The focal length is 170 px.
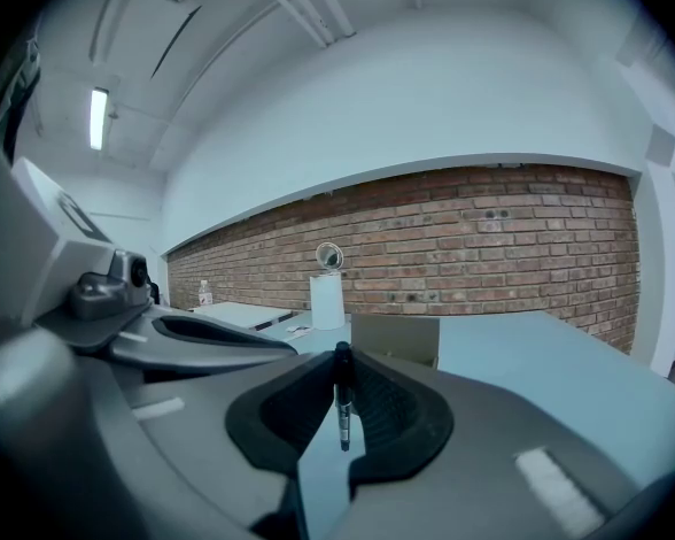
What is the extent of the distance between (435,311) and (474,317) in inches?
6.50

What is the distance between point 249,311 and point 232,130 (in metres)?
1.53

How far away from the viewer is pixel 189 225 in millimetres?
1510

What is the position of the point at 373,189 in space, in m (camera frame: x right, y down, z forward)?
(0.174, -0.394, 0.788)

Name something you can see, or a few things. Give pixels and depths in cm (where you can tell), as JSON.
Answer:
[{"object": "slim black pen", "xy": [343, 399]}, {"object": "pen holder", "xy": [395, 339], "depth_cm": 26.1}]

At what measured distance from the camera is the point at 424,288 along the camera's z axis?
702 mm

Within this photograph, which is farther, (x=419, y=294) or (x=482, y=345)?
(x=419, y=294)

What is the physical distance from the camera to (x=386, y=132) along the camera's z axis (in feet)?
2.03

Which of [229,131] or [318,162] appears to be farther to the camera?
[229,131]

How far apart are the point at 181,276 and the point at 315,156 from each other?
96.77 inches

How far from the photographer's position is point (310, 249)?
95.8cm

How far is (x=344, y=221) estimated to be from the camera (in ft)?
2.82

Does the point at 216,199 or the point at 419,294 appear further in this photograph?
the point at 216,199

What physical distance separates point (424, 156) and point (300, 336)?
826 mm

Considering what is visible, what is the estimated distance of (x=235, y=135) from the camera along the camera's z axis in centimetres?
111.4

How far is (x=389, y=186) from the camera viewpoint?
753 millimetres

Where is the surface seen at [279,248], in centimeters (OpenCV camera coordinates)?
(-36.5, -13.4, 105.9)

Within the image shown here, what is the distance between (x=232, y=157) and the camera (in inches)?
43.90
